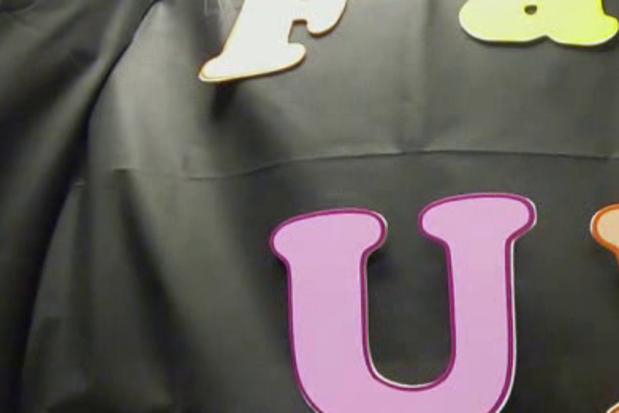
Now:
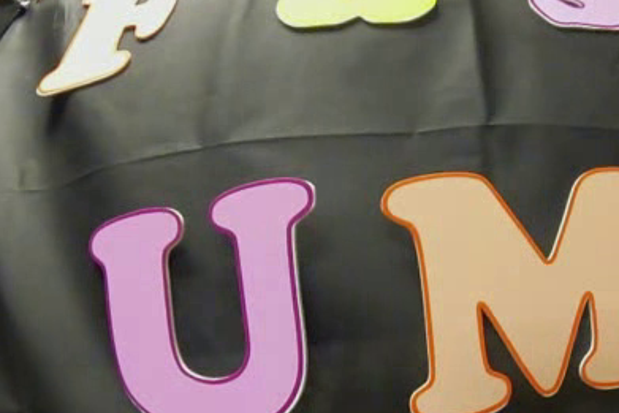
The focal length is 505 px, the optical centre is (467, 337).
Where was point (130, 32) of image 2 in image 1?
[301, 26]
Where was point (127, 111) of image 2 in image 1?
[310, 108]
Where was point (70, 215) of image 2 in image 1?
[245, 207]
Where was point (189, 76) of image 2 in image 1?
[377, 79]
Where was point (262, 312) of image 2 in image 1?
[471, 324]
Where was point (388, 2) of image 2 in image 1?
[572, 23]
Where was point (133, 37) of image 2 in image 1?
[305, 31]
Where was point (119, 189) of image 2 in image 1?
[306, 185]
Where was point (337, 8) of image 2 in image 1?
[523, 25]
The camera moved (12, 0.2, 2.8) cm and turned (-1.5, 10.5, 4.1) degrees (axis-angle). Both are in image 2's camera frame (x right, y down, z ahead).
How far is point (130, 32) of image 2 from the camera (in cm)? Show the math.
Same point in image 1: (301, 26)
Lens distortion: too large to triangulate
Depth ≈ 52.1 cm
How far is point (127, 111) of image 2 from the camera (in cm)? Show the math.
Same point in image 1: (310, 108)
Lens distortion: too large to triangulate
Depth ≈ 51.7 cm
